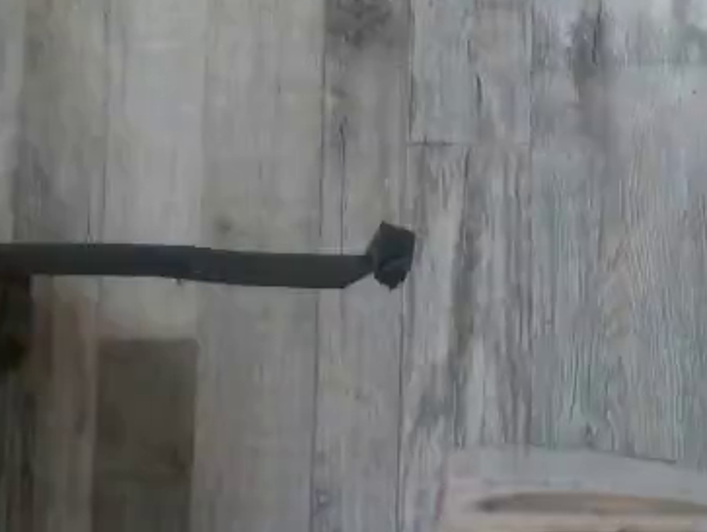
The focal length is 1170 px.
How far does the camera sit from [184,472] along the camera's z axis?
2.104 ft

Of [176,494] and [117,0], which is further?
[117,0]

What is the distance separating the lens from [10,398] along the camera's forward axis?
660 millimetres

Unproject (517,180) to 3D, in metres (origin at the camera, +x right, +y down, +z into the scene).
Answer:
(0.090, -0.047, 0.642)

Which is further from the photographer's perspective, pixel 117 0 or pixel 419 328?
pixel 117 0

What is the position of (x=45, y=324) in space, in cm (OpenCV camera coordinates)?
(-17.0, 3.3, 66.4)

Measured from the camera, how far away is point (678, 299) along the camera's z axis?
62.3 cm

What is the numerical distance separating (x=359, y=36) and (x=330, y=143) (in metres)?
0.06

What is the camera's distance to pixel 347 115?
2.166 feet

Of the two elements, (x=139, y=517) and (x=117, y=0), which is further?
(x=117, y=0)

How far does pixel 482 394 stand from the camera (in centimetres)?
62.7

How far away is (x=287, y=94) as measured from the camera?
0.67 meters

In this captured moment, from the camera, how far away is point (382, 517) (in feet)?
2.05

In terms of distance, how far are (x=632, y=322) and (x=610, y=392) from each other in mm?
40

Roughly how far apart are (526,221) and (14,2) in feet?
1.04

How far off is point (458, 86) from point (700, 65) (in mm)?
133

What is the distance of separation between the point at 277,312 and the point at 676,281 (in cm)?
21.8

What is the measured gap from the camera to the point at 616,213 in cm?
63.3

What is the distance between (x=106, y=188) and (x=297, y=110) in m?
0.12

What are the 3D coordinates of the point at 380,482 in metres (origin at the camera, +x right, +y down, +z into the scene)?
(0.015, 0.116, 0.627)

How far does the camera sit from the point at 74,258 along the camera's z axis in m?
0.67
